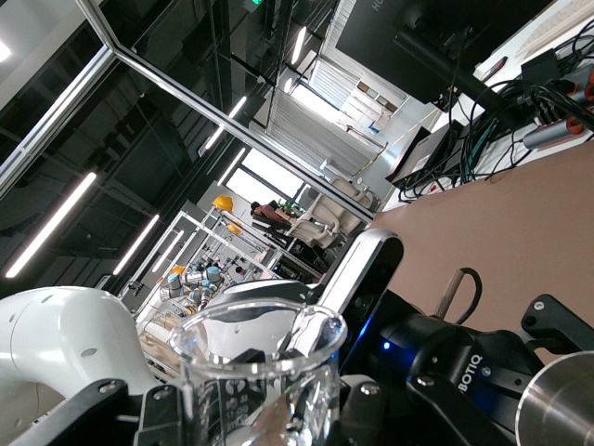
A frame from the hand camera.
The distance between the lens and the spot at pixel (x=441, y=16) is 75 centimeters.
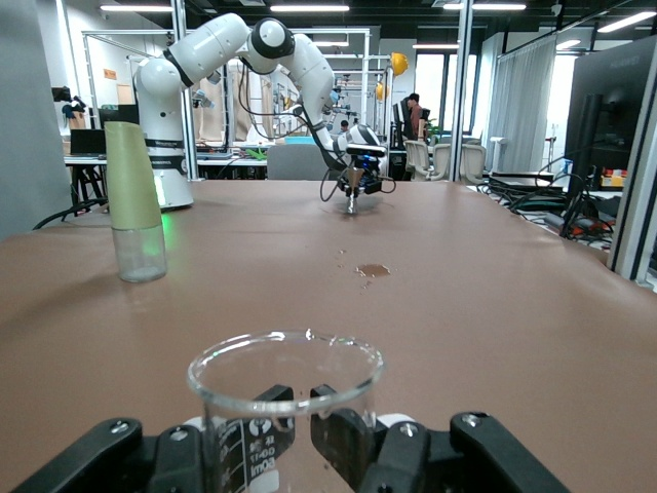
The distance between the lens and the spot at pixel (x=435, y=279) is 63 centimeters.
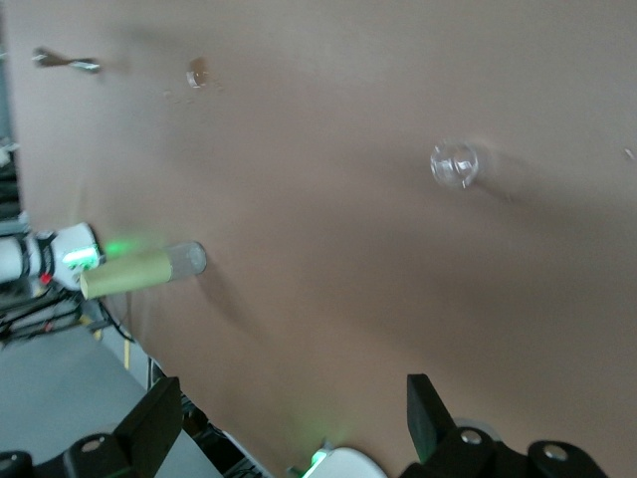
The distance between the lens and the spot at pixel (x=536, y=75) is 40 centimeters.
